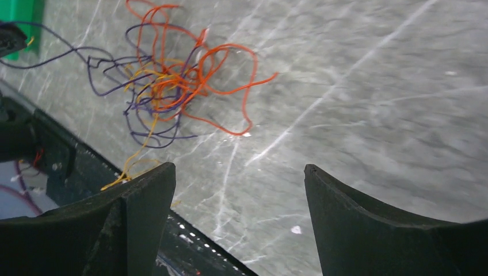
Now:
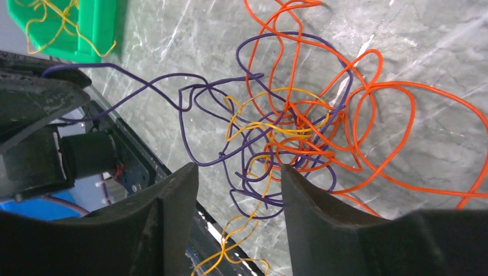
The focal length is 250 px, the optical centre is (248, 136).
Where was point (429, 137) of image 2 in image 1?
[242, 79]
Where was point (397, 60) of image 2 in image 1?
[223, 37]
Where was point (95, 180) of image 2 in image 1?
[10, 175]
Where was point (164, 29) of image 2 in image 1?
[79, 28]
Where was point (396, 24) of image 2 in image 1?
[219, 17]
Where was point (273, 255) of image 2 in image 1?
hidden
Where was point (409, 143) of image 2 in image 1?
[234, 84]
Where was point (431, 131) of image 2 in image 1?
[242, 75]
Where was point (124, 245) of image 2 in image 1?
on the gripper
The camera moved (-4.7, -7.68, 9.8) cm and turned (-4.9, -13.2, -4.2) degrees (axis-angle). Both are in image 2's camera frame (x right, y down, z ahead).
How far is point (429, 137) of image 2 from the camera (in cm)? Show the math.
Match in image 1: (242, 79)
Lens distortion: small
Without the rotation = (242, 79) rotated by (4.9, 13.2, 4.2) degrees = (306, 56)
Parallax in x = 306 - 429 = -123 px
Pixels from centre = 306 - 248 = 58 px
Depth = (focal length * move right - pixels from centre * move ahead) / parallax = (250 * (-4.7) - 58 * 9.8) / (-123) = (-1175 - 568.4) / (-123) = -1743.4 / (-123) = 14.2 cm
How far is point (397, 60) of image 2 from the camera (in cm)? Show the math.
Match in image 1: (223, 37)
Lens distortion: small
Without the rotation = (223, 37) rotated by (4.9, 13.2, 4.2) degrees = (290, 11)
Parallax in x = 290 - 397 = -107 px
Pixels from centre = 290 - 248 = 42 px
Depth = (focal length * move right - pixels from centre * move ahead) / parallax = (250 * (-4.7) - 42 * 9.8) / (-107) = (-1175 - 411.6) / (-107) = -1586.6 / (-107) = 14.8 cm
